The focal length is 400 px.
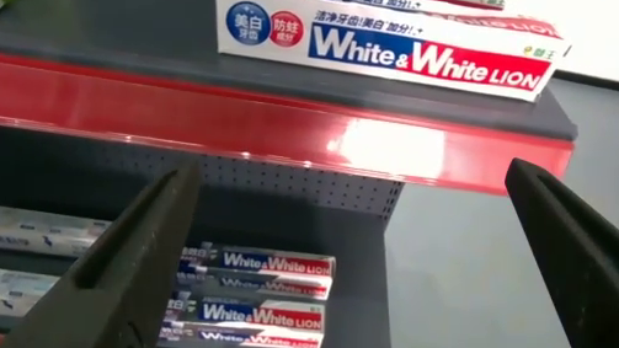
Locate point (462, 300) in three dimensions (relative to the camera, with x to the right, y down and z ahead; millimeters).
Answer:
(525, 437, 1355)

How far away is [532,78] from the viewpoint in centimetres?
28.4

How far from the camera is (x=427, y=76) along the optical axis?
28.0cm

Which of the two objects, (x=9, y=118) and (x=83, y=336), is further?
(x=9, y=118)

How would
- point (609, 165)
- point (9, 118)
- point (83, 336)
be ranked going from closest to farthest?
point (83, 336) → point (9, 118) → point (609, 165)

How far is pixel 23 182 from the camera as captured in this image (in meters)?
0.69

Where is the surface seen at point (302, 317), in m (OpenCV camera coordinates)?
(-0.011, 0.204, 0.568)

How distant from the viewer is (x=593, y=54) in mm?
2593

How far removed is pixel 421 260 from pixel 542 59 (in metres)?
1.26

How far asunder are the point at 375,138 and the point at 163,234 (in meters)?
0.19

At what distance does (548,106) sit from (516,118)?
0.142 ft

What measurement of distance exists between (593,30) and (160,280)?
10.603 feet

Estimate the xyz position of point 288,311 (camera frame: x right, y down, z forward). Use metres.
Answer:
(-0.030, 0.197, 0.572)

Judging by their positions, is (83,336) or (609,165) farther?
(609,165)

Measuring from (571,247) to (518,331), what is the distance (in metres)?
1.42

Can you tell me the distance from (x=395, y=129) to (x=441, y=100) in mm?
42

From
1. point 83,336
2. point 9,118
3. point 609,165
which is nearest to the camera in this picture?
point 83,336

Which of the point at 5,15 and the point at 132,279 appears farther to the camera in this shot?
the point at 5,15

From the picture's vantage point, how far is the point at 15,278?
52.9 centimetres

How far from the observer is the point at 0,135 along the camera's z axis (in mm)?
712

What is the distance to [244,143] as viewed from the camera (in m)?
0.26

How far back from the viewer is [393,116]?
0.849 feet

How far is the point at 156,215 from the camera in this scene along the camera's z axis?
97 mm
